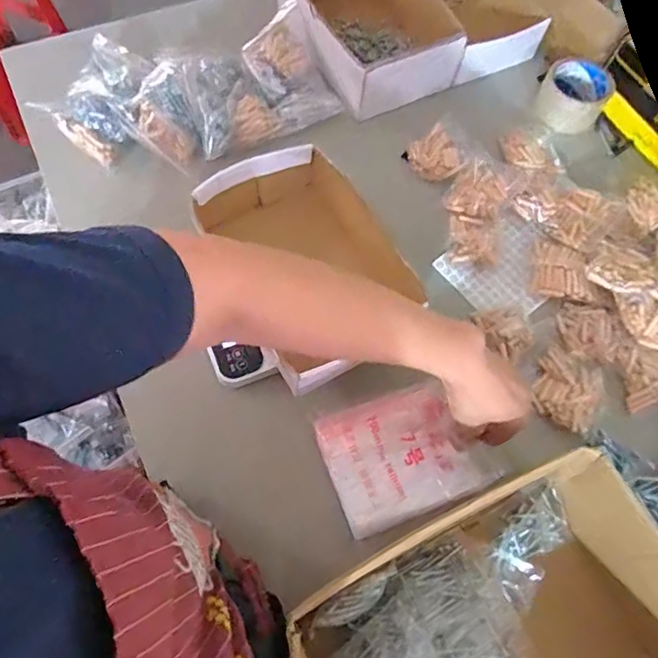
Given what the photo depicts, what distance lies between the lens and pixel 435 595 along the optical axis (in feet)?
1.582

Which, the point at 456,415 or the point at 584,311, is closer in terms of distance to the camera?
the point at 456,415

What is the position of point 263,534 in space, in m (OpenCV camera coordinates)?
(-0.067, 0.210, 0.543)

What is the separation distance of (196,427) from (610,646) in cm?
50.1

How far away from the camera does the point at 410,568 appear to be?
0.499 m

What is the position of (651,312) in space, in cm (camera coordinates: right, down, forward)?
(37.3, -1.9, 61.4)

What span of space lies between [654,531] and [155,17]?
0.912m

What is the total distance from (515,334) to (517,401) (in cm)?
15.2

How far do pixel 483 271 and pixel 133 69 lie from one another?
0.552 metres

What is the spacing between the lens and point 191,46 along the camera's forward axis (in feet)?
2.464

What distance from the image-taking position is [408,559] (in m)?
0.506

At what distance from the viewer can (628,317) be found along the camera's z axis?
0.622 meters

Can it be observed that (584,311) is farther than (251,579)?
Yes

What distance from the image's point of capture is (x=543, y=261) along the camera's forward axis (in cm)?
66.1

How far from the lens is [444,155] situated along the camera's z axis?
0.707 meters

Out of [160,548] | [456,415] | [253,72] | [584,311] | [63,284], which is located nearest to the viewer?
[63,284]

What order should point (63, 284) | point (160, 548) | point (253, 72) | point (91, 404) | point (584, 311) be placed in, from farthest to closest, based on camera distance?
point (91, 404) > point (253, 72) > point (584, 311) > point (160, 548) > point (63, 284)

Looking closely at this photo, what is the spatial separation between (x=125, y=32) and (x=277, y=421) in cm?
63.8

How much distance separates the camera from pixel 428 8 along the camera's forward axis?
0.847 metres

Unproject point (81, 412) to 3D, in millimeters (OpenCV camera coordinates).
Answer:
(-369, 124, 792)

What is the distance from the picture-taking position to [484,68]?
0.785m

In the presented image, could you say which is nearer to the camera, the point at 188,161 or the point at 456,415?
the point at 456,415

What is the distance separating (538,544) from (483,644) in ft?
0.355
